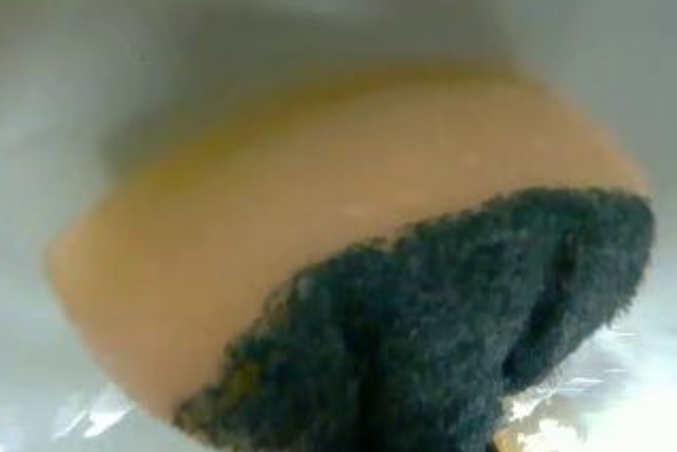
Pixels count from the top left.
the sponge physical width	5.0 centimeters
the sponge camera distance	7.5 centimeters
